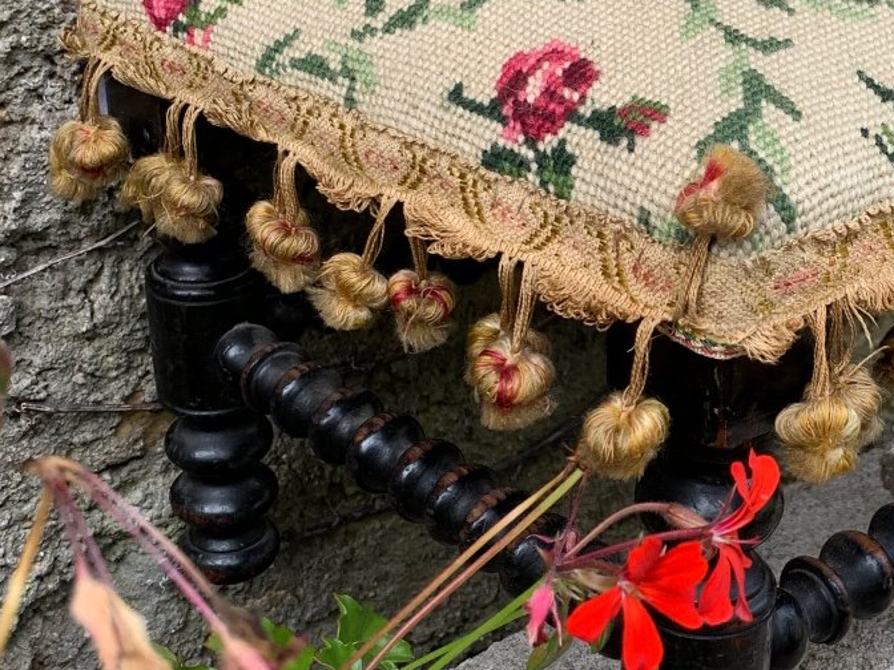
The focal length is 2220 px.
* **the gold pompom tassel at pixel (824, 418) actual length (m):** 0.041
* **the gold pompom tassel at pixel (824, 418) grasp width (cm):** 2.3
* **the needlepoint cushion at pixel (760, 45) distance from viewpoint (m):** 0.542
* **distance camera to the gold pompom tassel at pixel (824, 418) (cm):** 52.9
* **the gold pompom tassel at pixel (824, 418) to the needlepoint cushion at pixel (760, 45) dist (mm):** 93
